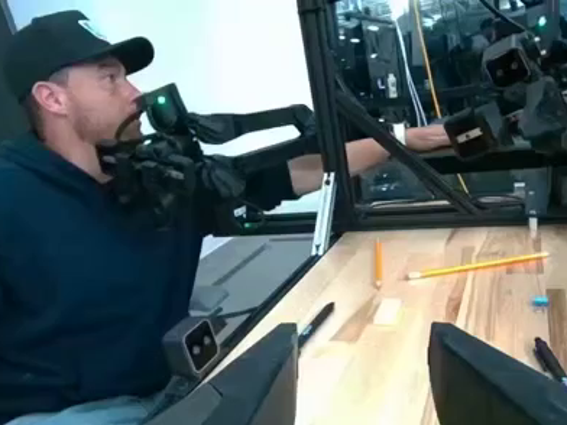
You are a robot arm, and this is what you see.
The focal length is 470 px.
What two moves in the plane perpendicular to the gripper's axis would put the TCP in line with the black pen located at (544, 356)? 0.179 meters right / 0.162 meters down.
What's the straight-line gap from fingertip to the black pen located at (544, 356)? 0.347 meters.
